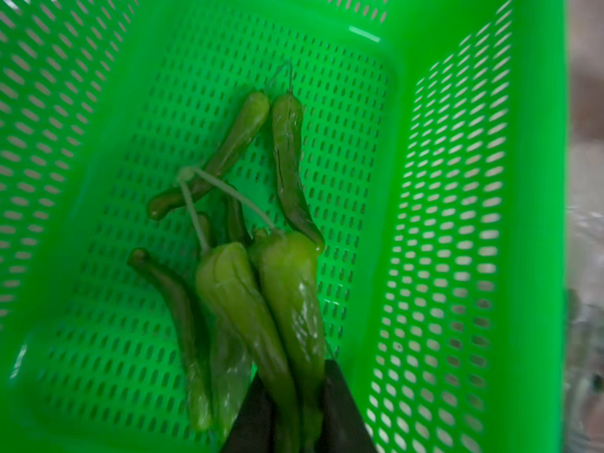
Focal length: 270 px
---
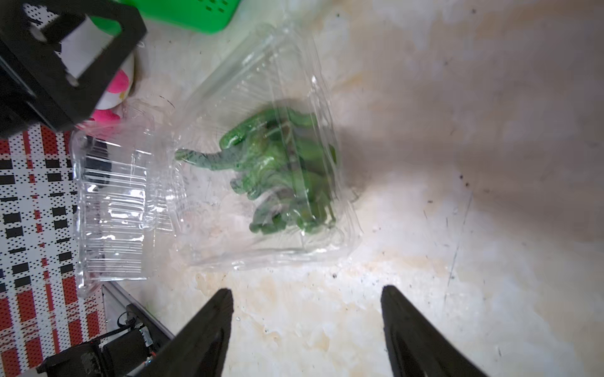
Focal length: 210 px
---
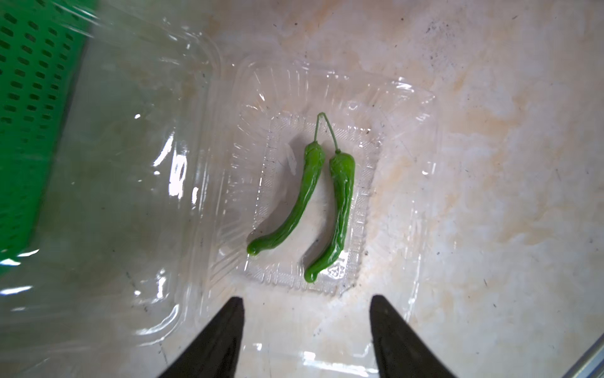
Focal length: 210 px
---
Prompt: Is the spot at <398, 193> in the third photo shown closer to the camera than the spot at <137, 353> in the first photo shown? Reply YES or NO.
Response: NO.

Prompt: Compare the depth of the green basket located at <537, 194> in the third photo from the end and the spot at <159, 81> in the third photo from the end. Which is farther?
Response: spot at <159, 81> in the third photo from the end

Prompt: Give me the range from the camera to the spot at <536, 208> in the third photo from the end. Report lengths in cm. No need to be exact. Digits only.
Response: 11

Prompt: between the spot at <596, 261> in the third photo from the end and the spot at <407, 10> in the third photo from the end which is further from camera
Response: spot at <596, 261> in the third photo from the end

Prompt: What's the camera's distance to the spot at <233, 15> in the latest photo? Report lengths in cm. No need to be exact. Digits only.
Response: 18

